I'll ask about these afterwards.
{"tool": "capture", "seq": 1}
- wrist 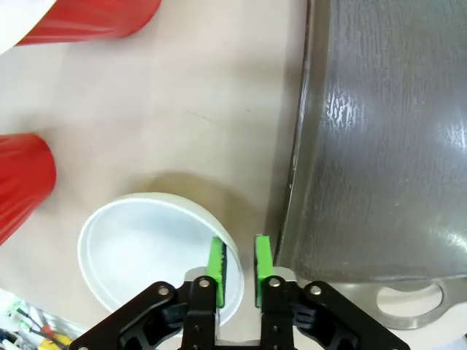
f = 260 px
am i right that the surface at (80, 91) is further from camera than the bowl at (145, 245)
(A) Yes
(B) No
(B) No
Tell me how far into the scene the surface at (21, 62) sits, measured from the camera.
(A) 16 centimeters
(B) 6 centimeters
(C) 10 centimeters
(A) 16 centimeters
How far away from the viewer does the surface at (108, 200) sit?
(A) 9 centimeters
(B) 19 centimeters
(B) 19 centimeters
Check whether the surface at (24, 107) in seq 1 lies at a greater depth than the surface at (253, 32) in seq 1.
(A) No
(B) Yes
(B) Yes
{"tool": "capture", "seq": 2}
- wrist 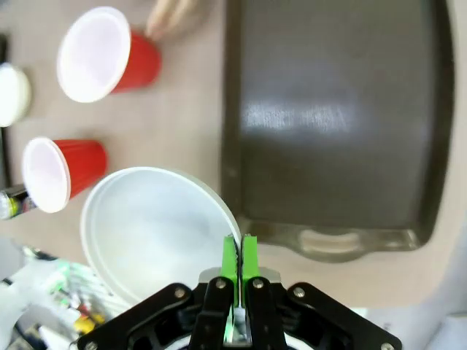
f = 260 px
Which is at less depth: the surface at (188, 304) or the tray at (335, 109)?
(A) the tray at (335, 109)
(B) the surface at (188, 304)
(B) the surface at (188, 304)
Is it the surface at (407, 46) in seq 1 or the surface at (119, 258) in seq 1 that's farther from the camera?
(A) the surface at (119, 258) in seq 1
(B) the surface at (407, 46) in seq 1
(A) the surface at (119, 258) in seq 1
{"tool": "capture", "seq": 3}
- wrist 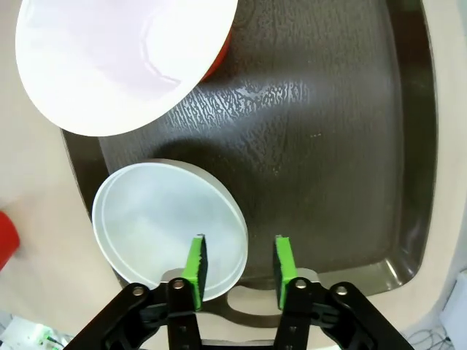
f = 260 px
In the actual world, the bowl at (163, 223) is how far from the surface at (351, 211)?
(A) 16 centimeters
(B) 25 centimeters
(A) 16 centimeters
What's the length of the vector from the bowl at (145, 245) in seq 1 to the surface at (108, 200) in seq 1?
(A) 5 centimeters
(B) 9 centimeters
(A) 5 centimeters
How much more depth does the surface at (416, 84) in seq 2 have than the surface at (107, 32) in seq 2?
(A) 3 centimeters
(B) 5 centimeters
(B) 5 centimeters
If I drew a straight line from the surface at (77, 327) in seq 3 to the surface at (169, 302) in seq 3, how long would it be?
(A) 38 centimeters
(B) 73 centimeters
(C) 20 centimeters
(A) 38 centimeters
